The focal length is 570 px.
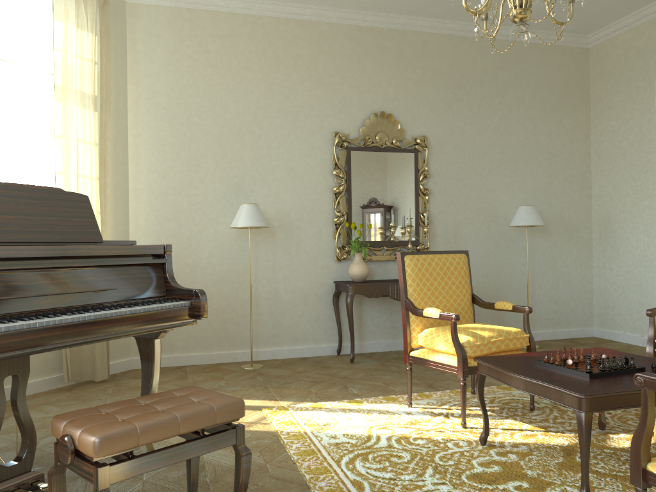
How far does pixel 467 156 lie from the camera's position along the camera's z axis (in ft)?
21.0

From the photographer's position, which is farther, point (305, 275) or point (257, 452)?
point (305, 275)

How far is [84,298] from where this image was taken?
2661mm

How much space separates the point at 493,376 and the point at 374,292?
100 inches

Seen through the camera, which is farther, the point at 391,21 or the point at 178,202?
the point at 391,21

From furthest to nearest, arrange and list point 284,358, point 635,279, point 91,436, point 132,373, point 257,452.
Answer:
1. point 635,279
2. point 284,358
3. point 132,373
4. point 257,452
5. point 91,436

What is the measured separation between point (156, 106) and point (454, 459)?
420 centimetres

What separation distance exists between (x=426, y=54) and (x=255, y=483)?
5.04m

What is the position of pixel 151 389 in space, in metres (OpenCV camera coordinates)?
(-0.98, 0.80, 3.16)

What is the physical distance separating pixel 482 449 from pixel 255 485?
1.26 m

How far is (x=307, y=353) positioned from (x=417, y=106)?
2928mm

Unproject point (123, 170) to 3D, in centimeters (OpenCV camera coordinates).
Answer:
(-192, -71, 535)

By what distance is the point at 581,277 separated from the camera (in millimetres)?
6830

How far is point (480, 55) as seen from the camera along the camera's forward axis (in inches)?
255

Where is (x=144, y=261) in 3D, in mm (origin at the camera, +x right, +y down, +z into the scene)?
(-964, 79, 2984)

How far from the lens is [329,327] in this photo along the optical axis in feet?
19.5

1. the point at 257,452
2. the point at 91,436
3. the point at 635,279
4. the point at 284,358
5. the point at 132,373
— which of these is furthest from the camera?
the point at 635,279

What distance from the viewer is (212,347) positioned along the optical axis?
18.4 ft

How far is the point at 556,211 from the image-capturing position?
6737 mm

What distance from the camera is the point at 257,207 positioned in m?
5.36

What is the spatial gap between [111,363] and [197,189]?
1.81 m

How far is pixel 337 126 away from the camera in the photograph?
5.98 m
